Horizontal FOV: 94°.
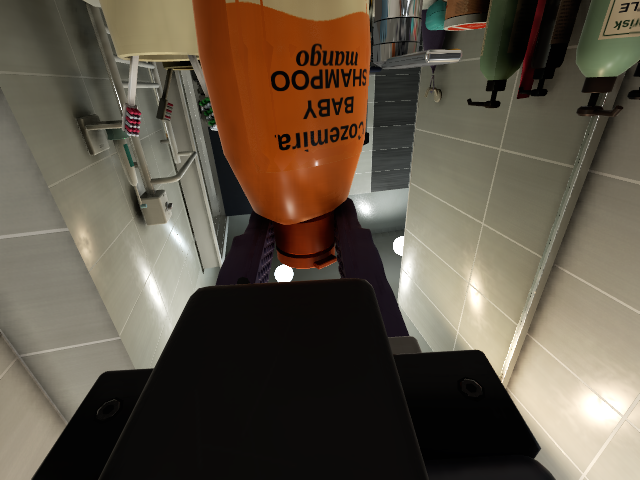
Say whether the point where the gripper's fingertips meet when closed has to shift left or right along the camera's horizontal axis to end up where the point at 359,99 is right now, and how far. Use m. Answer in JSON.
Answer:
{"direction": "right", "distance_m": 0.024}

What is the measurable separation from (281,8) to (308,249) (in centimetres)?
9.0

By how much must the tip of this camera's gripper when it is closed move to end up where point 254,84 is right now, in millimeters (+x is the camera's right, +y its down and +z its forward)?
(-12, -35, -72)

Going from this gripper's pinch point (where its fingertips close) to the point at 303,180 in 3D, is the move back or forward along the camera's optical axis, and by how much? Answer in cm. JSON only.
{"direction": "back", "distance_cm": 5.0}

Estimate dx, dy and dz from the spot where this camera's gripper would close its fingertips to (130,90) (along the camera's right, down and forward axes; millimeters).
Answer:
(-167, -124, 110)

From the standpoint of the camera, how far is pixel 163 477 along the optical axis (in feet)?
0.089

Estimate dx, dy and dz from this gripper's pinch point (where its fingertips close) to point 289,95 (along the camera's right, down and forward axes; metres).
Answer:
(-0.001, -0.033, -0.068)

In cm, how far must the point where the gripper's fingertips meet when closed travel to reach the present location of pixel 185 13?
20.1

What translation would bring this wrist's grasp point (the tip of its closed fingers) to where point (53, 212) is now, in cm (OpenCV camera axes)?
(-33.9, -2.1, 22.2)

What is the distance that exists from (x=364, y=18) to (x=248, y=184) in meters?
0.075

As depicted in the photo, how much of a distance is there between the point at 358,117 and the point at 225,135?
2.10 inches

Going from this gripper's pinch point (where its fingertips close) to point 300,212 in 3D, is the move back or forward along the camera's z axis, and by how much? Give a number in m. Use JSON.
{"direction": "back", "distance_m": 0.041}

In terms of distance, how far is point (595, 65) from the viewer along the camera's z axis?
35.1cm

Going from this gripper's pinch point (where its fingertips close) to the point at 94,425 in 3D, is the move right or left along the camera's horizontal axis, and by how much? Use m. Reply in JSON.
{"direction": "left", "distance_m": 0.031}

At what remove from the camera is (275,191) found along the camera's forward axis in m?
0.118

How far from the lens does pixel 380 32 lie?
30.2 cm

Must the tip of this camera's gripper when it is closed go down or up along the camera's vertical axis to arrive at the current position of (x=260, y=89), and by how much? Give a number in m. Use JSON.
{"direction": "up", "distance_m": 0.033}

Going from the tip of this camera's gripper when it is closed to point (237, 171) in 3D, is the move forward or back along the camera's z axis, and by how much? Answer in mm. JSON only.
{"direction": "back", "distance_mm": 48}

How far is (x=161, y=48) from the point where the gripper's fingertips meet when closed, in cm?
18.8

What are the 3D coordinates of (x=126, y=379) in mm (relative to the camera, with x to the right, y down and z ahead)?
(-39, 28, 61)
